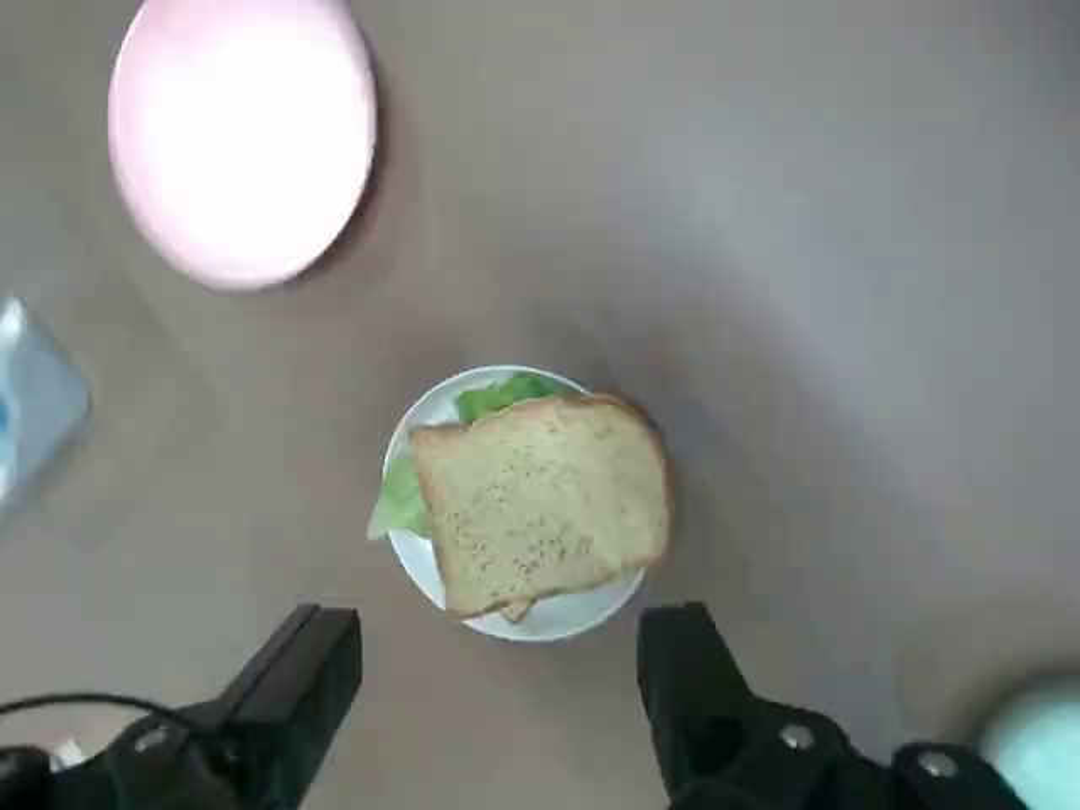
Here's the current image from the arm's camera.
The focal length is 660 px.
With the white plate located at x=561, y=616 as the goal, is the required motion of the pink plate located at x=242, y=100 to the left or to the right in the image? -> Right.
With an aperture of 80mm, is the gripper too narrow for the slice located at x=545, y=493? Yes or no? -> Yes.
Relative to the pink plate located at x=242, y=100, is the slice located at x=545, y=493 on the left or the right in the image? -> Right.
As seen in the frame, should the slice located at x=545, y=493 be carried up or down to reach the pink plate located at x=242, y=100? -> Up.
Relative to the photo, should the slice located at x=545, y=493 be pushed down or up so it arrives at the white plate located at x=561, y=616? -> Down.
